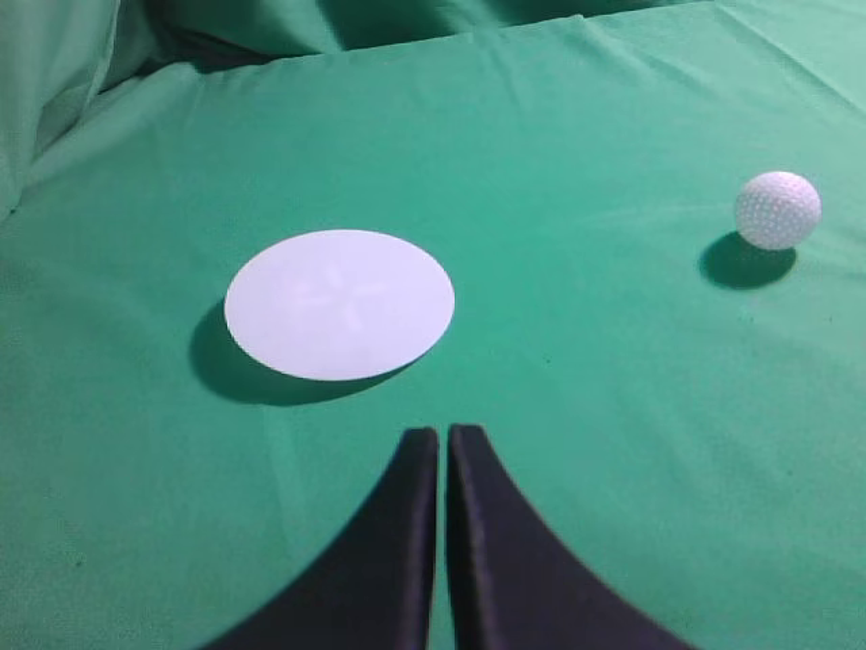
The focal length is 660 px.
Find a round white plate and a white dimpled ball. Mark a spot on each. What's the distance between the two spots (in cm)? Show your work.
Round white plate: at (332, 305), depth ≈ 34.6 cm
White dimpled ball: at (777, 203), depth ≈ 32.9 cm
Difference across the image ≈ 22.7 cm
Depth difference = 34.6 - 32.9 = 1.7 cm
Straight-line distance = √(difference across the image² + depth difference²) = √(22.7² + 1.7²) = 22.8 cm
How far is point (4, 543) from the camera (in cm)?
26.2
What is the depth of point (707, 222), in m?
0.383
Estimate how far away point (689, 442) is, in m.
0.270
